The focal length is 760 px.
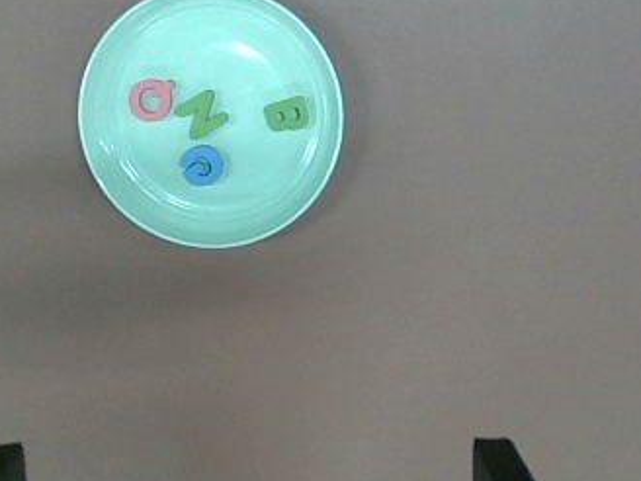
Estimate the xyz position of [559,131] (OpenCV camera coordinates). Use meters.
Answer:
(0.185, -0.085, 0.585)

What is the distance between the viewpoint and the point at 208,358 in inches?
24.97

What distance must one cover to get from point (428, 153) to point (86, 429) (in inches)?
14.51

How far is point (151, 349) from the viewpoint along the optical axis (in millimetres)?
632

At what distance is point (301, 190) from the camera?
580 mm

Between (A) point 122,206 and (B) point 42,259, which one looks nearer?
(A) point 122,206

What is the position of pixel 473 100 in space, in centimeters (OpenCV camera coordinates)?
(11.8, -10.8, 57.9)

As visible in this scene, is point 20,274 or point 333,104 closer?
point 333,104

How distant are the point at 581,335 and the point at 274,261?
10.15 inches

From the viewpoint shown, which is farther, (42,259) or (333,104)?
(42,259)

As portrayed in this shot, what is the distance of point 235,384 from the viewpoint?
2.100 feet

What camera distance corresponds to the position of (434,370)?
0.638 m

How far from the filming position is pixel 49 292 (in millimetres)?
618

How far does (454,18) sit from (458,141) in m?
0.094

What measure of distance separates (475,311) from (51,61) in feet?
1.281

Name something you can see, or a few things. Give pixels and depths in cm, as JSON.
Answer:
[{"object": "mint plate", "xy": [239, 219], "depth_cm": 58.8}]

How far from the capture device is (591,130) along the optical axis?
58.5 cm

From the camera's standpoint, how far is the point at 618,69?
1.877ft
